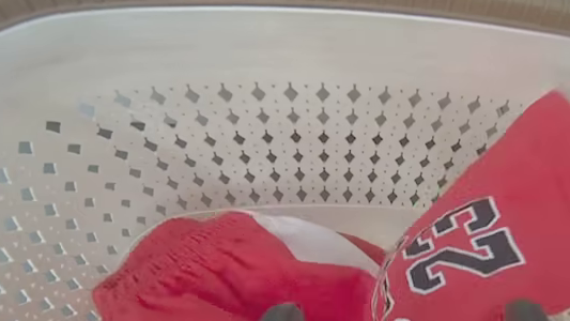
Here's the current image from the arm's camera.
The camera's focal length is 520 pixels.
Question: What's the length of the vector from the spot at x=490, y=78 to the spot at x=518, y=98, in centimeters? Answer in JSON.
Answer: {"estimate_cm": 1.6}

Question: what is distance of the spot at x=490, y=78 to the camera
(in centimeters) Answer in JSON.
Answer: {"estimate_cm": 23.6}

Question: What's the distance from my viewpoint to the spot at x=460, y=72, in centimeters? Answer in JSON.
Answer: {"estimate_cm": 23.9}

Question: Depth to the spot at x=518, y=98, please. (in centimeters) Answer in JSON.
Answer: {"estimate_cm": 23.5}

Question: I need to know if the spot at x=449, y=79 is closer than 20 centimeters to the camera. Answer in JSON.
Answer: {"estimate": false}

